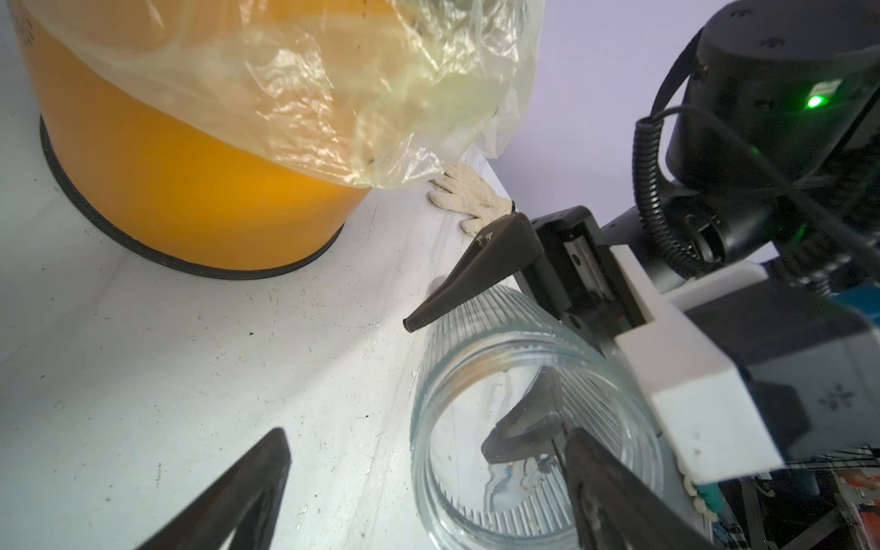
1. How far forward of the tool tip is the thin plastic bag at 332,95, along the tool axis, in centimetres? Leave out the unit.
5.0
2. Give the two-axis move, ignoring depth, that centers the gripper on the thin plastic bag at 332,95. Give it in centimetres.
left: 3.2; up: 9.0
